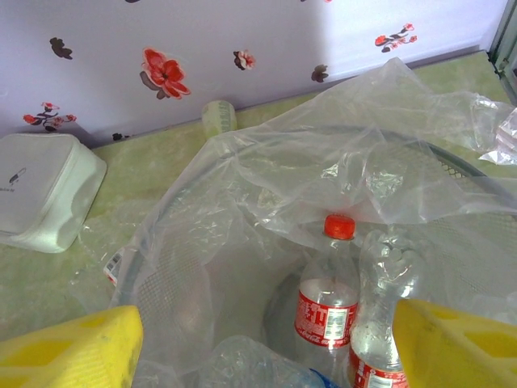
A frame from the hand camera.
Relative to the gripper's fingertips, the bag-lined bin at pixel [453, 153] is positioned 12.1 cm to the right, 1.2 cm up and 12.2 cm forward.
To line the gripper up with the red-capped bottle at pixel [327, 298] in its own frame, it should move 6.5 cm to the right and 15.4 cm down.
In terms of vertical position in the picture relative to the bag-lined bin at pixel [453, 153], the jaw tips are further down.
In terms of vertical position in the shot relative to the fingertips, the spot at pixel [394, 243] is further up.
